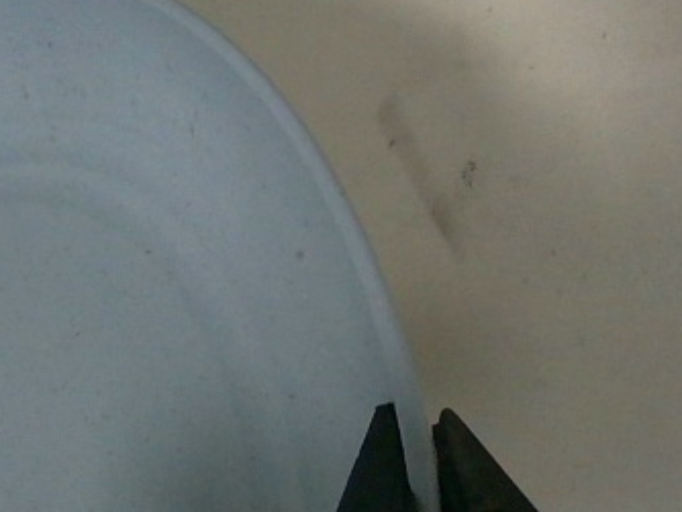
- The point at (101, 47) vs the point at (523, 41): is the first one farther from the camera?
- No
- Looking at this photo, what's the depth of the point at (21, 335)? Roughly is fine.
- 148 mm
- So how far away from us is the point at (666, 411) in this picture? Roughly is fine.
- 163 mm
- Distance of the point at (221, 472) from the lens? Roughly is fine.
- 126 mm
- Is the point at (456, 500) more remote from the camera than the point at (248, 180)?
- No
